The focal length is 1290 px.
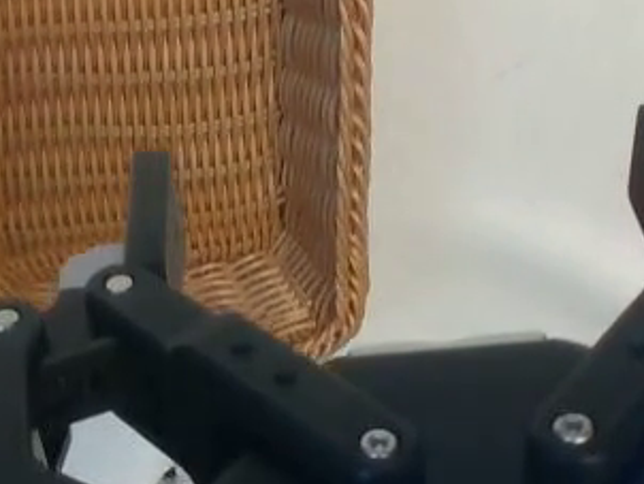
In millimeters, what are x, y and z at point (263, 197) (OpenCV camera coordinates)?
(-27, -21, 602)

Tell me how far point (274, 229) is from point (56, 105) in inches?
4.71

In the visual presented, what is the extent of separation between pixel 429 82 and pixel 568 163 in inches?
3.40

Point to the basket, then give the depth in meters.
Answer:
(116, 47), 0.546 meters

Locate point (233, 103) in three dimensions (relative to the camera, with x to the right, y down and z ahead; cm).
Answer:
(-3.9, -6.0, 57.2)

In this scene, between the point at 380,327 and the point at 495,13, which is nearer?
the point at 495,13

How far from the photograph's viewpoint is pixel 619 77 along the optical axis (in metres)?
0.615

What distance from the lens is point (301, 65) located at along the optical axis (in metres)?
0.546

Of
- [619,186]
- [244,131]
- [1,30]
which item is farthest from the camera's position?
[619,186]

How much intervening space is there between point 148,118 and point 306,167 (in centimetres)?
7.2

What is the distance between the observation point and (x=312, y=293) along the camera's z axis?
0.600m

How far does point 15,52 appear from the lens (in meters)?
0.539

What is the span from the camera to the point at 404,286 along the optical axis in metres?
0.663

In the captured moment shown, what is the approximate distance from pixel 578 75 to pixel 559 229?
8.4 cm

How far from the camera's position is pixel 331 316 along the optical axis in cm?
58.9

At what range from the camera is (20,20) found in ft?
1.746

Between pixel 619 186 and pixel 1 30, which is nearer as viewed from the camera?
pixel 1 30

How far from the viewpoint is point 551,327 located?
69.4 cm
